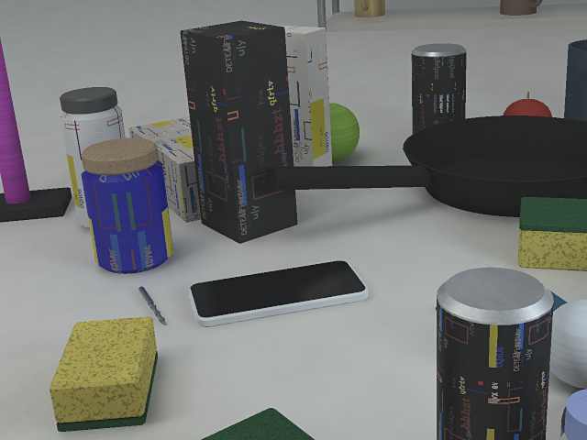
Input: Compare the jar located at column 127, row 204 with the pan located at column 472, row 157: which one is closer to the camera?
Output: the jar
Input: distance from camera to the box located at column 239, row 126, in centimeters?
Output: 76.1 centimeters
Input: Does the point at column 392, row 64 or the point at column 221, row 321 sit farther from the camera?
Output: the point at column 392, row 64
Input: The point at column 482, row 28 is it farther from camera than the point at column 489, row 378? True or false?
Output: true
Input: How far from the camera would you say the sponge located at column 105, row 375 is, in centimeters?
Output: 52.7 centimeters
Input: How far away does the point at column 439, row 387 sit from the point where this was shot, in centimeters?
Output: 40.2 centimeters
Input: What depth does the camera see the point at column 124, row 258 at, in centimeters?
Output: 73.8 centimeters
